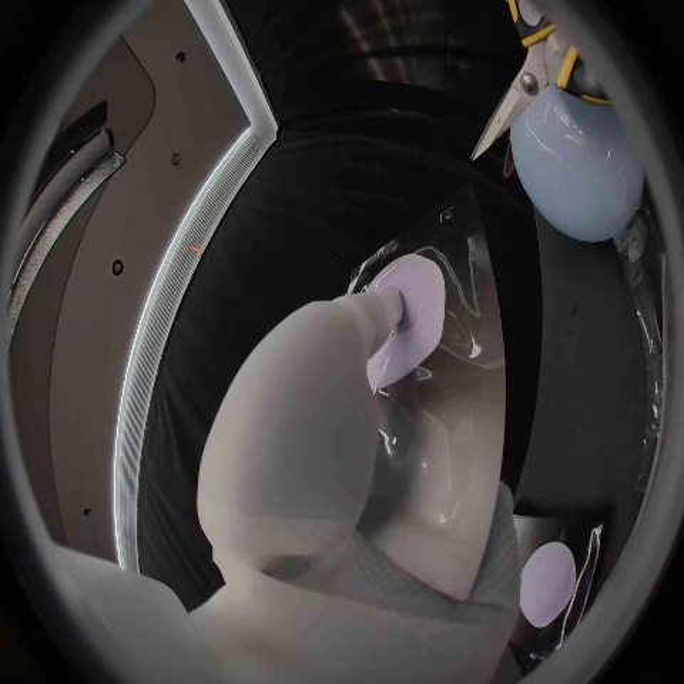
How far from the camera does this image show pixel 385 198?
0.78 meters

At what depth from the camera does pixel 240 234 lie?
1014 mm

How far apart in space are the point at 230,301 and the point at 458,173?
126.6cm

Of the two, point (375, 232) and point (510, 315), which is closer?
point (510, 315)

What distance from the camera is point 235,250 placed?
986mm

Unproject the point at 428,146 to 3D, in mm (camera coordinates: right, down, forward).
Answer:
(455, -857, 776)

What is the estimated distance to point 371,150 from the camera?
87.9cm

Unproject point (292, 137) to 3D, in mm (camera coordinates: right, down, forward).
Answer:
(-406, -1296, 1155)

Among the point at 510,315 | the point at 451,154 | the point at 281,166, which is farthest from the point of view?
the point at 281,166

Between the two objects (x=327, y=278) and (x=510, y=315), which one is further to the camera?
(x=327, y=278)

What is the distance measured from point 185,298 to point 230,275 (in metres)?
0.44

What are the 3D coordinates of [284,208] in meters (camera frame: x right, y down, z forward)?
(-0.338, -0.603, 0.951)

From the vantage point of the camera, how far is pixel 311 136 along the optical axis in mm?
1085

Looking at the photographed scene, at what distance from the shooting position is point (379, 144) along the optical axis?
872mm

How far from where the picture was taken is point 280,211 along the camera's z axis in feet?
3.13

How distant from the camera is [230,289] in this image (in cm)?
91.7

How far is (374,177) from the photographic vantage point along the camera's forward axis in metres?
0.82

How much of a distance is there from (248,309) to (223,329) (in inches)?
7.03

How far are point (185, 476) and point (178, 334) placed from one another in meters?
0.70

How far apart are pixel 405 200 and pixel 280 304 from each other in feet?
2.20

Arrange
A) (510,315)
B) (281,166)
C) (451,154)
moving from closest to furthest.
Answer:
(510,315), (451,154), (281,166)

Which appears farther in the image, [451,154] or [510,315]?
[451,154]

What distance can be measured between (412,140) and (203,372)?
1.53m
